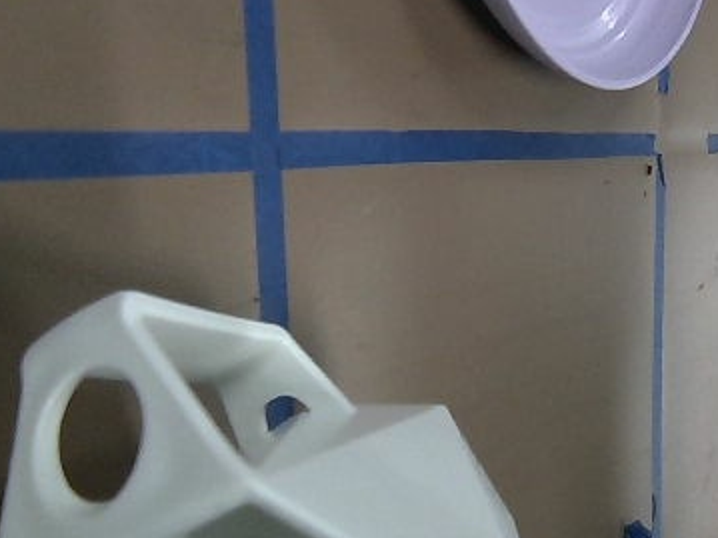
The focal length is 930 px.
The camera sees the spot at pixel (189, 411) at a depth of 0.155 meters.
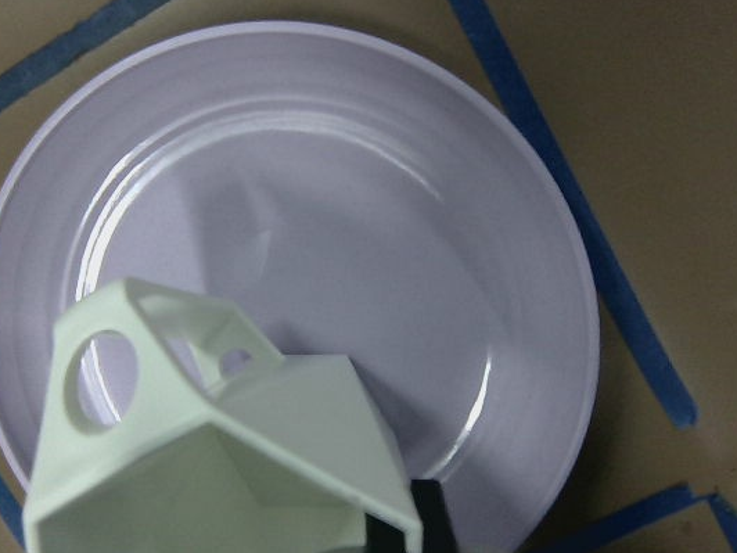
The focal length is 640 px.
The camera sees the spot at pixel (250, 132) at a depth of 0.212 meters.
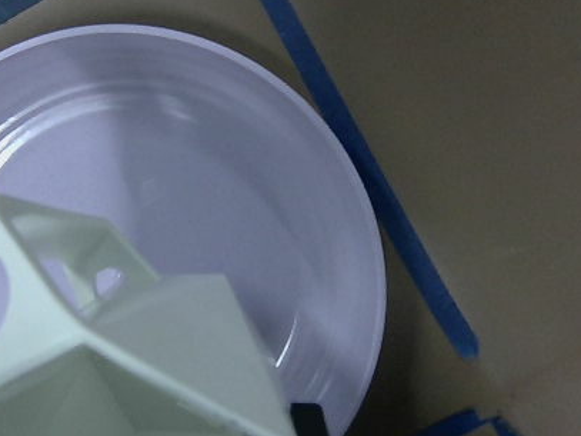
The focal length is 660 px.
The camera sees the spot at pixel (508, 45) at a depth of 0.263 meters.
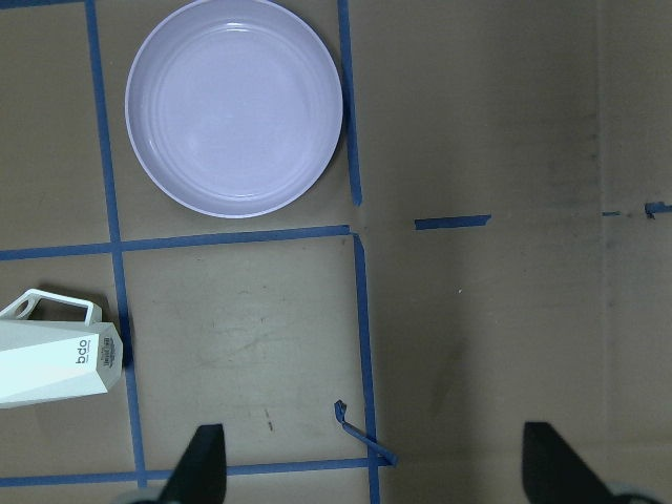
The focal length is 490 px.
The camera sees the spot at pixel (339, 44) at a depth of 0.459 meters.
